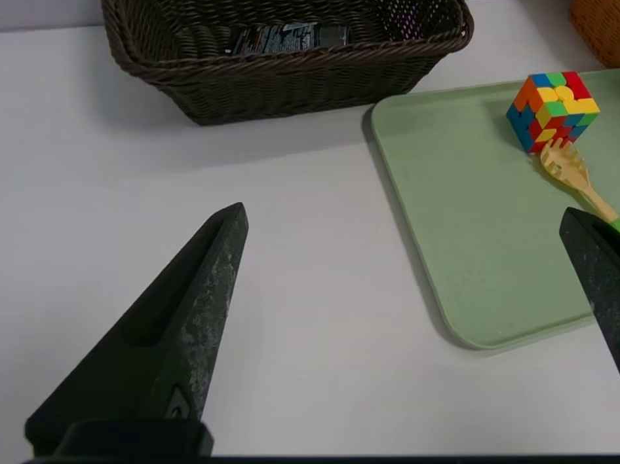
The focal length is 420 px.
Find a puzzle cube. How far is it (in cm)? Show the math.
Location: (552, 111)
Edges: (534, 75), (565, 139)
Apparent span = √((565 − 534)² + (139 − 75)²) = 71 px
True span ≈ 7.0 cm
Depth = focal length × true span / apparent span = 420 × 7.0 / 71 = 41.4 cm
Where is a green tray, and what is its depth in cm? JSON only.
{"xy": [482, 201], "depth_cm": 39.9}
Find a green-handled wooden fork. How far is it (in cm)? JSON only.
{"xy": [561, 160], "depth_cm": 42.6}
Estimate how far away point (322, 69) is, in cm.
34.3
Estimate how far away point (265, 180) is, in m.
0.383
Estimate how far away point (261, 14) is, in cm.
46.5
